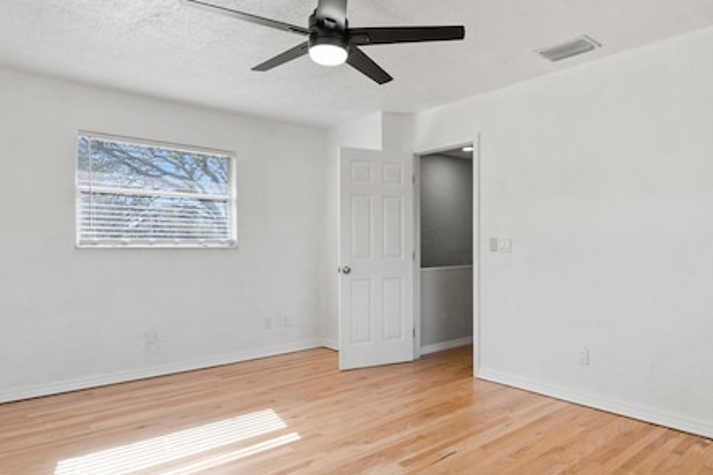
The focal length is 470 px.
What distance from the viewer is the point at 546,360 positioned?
366 cm

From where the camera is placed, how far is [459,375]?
427cm

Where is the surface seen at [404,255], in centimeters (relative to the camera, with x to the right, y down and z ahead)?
(52, 19, 487)

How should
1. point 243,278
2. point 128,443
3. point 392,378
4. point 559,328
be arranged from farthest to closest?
point 243,278 > point 392,378 > point 559,328 > point 128,443

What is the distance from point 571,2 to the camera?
262 cm

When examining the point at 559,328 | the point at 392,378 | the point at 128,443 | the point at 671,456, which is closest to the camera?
the point at 671,456

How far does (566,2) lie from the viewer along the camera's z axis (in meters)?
2.62

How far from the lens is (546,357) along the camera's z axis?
3658 mm

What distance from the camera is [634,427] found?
2.91 metres

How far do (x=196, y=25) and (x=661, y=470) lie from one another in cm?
377

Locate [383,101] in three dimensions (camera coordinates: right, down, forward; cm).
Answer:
(28, -130, 455)

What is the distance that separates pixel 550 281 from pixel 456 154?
2.76m

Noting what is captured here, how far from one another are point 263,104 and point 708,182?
3859 mm

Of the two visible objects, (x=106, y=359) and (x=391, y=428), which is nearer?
(x=391, y=428)

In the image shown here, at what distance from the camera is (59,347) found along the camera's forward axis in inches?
165

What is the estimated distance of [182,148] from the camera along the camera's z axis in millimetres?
4888

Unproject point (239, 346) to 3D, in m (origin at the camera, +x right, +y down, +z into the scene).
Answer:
(-1.24, 1.18, 5.12)

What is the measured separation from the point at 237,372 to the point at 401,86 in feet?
10.2

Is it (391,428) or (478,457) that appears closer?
(478,457)

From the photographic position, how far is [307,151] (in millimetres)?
5735

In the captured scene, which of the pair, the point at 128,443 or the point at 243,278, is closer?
the point at 128,443

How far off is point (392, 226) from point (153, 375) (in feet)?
8.94

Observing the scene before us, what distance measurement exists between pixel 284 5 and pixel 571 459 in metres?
3.07
